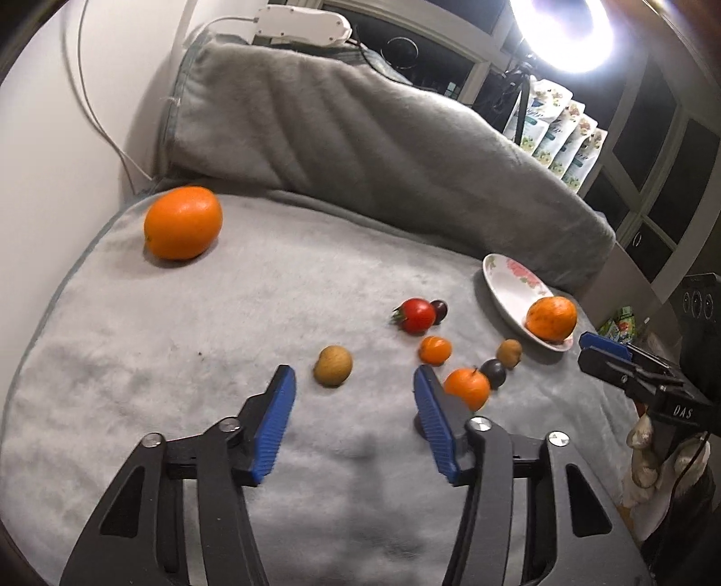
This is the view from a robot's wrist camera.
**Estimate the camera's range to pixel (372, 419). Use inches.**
6.8 in

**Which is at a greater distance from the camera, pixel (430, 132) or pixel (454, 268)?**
pixel (454, 268)

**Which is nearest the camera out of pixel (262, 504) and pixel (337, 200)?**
pixel (262, 504)

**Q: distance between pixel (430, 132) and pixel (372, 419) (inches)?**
11.9 in

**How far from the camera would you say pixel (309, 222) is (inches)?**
12.6 in

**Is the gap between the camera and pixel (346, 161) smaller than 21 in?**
yes

